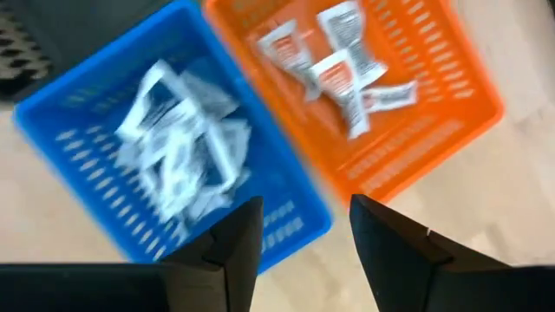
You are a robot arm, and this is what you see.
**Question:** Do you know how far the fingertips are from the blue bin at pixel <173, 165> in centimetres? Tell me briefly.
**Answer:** Roughly 9.4 cm.

